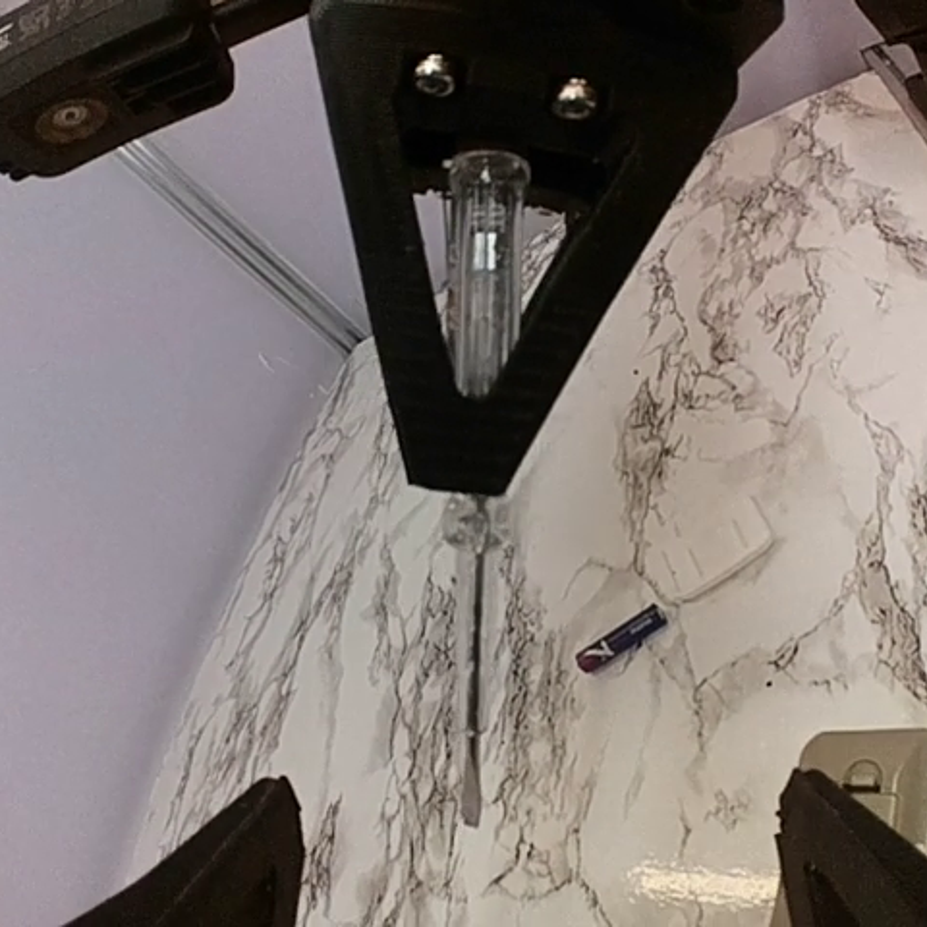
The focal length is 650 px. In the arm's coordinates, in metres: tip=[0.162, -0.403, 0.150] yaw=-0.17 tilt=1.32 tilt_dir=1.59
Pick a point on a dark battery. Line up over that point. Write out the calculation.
Dark battery: at (647, 622)
Going straight down, the gripper lands at: (804, 898)
Gap right in the picture ≈ -0.038 m
Gap up in the picture ≈ 0.125 m
Picture right, in the arm's axes = (cos(yaw), sin(yaw)) = (cos(-0.17), sin(-0.17)) = (0.986, -0.169)
Picture up, in the arm's axes = (-sin(yaw), cos(yaw)) = (0.169, 0.986)
Move = gap right × picture right + gap up × picture up = -0.038 × (0.986, -0.169) + 0.125 × (0.169, 0.986) = (-0.016, 0.130) m
Goal = tip + move = (0.162, -0.403) + (-0.016, 0.130) = (0.146, -0.273) m
Distance to move = √((-0.016)² + 0.130²) = 0.131 m
Lined up already (within 0.02 m)? 0.131 ≥ 0.02, so no
